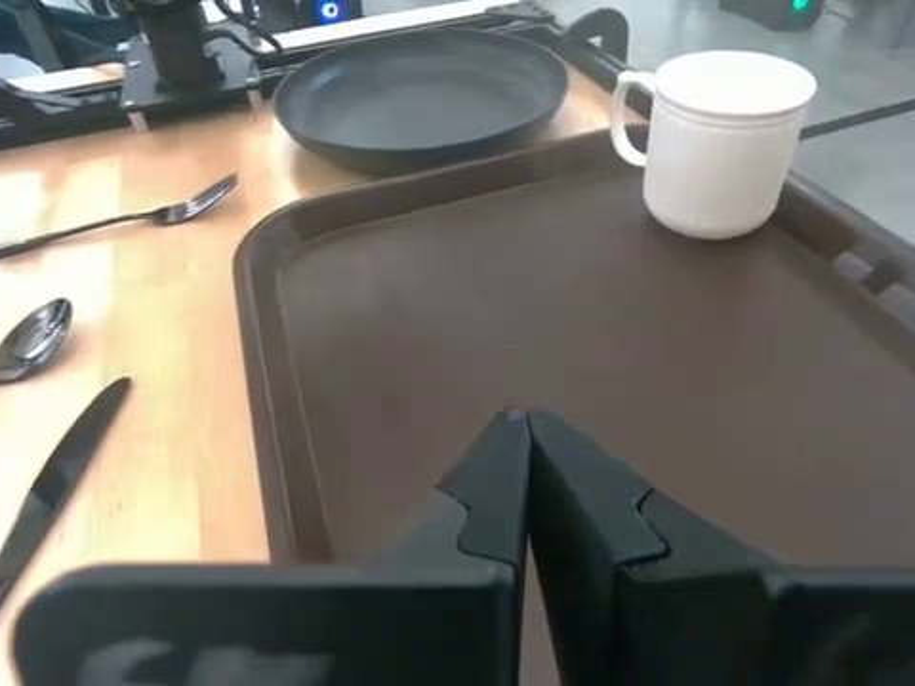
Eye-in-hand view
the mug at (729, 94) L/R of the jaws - Right
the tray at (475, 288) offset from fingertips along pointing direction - 265 millimetres
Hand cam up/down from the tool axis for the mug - Up
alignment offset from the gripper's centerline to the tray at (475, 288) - Left 9 millimetres, down 46 millimetres
